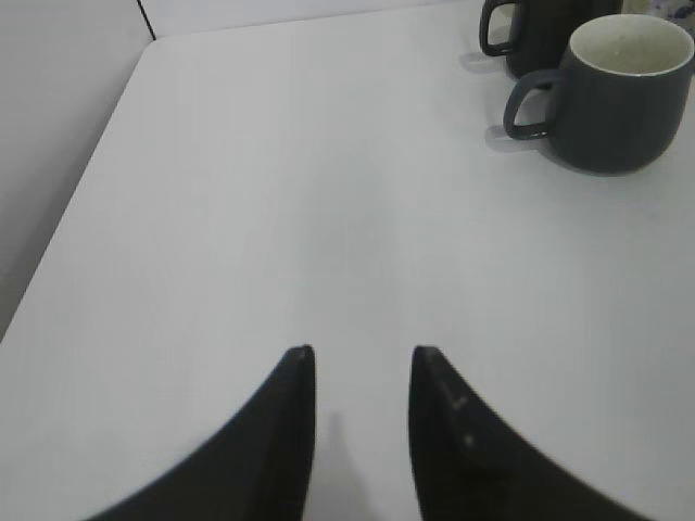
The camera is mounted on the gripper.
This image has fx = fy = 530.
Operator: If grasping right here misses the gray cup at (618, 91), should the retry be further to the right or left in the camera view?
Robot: Right
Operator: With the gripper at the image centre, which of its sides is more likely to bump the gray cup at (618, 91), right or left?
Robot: Right
